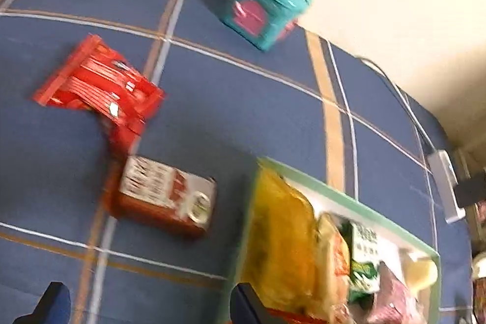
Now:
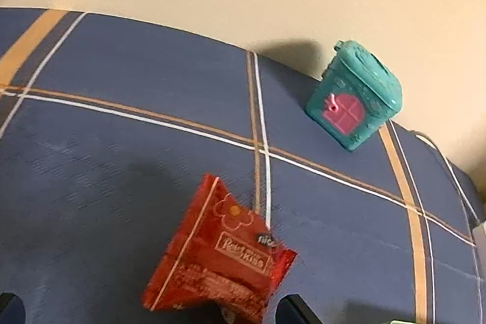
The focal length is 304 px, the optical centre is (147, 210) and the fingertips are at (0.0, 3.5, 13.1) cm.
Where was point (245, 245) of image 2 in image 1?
[106, 66]
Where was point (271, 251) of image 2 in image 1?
[125, 72]
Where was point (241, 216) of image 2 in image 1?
[106, 53]
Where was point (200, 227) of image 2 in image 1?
[79, 60]
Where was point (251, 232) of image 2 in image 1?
[111, 60]
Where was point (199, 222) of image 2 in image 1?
[78, 58]
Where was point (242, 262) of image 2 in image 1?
[104, 77]
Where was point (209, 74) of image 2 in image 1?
out of view
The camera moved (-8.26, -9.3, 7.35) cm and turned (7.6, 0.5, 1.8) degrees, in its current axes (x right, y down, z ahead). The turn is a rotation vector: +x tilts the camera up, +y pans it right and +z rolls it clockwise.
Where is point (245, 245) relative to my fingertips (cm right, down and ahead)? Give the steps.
In image 1: (106, 66)
Lens distortion: too large to triangulate
Estimated depth ≈ 14.1 cm
Right of the camera ≈ 4.8 cm
Down from the camera ≈ 1.7 cm
Offset = (right, down, depth) - fingertips = (4.8, 1.7, 14.1) - (0.0, 3.5, 13.1) = (4.8, -1.8, 1.0) cm
Between the fingers? maybe
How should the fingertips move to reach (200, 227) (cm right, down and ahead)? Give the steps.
In image 1: (79, 60)
Lens distortion: too large to triangulate
Estimated depth ≈ 14.7 cm
Right of the camera = (x - centre x) × depth / focal length = (200 - 147) × 14.7 / 304 = 2.6 cm
Down from the camera = (y - centre y) × depth / focal length = (227 - 210) × 14.7 / 304 = 0.8 cm
Offset = (right, down, depth) - fingertips = (2.6, 0.8, 14.7) - (0.0, 3.5, 13.1) = (2.6, -2.7, 1.6) cm
Between the fingers? no
